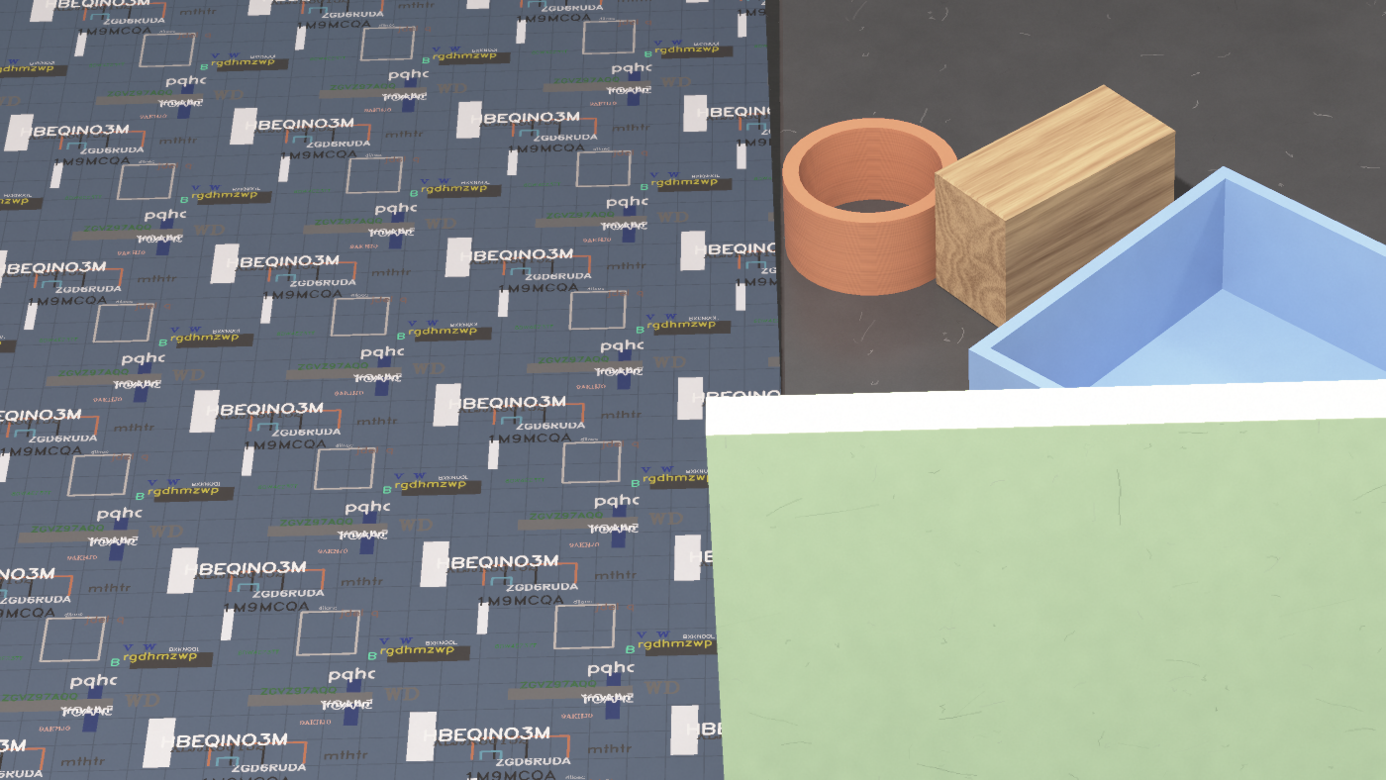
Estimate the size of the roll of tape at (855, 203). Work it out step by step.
Actual size ≈ 8.1 cm
Opposite edges: (783, 191), (934, 218)
Apparent size = √((934 − 783)² + (218 − 191)²) = 153 px
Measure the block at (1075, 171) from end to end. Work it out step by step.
Actual size ≈ 13.9 cm
Opposite edges: (936, 271), (1153, 116)
Apparent size = √((1153 − 936)² + (271 − 116)²) = 267 px
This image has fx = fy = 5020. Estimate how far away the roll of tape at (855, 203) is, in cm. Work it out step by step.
Distance from the camera = focal length × actual size / apparent size = 5020 × 8.1 / 153 = 265.8 cm
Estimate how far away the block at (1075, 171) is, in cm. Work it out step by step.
Distance from the camera = focal length × actual size / apparent size = 5020 × 13.9 / 267 = 261.3 cm
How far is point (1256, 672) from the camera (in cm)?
175.6
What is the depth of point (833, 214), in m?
2.62
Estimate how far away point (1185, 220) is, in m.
2.58
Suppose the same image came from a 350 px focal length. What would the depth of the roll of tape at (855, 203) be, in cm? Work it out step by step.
Distance from the camera = focal length × actual size / apparent size = 350 × 8.1 / 153 = 18.5 cm
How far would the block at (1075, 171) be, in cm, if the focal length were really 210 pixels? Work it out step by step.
Distance from the camera = focal length × actual size / apparent size = 210 × 13.9 / 267 = 10.9 cm
